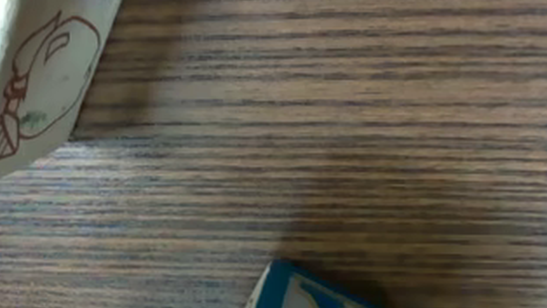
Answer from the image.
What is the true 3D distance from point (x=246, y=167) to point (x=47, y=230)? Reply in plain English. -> Approximately 4.3 cm.
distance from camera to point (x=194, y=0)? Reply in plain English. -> Roughly 9.5 cm.
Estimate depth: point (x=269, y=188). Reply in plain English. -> Somewhere near 10.2 cm.
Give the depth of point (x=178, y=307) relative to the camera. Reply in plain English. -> Close to 11.2 cm.
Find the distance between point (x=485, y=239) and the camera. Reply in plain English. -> Depth: 9.7 cm.
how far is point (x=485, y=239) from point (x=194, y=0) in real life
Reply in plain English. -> They're about 6.4 cm apart.
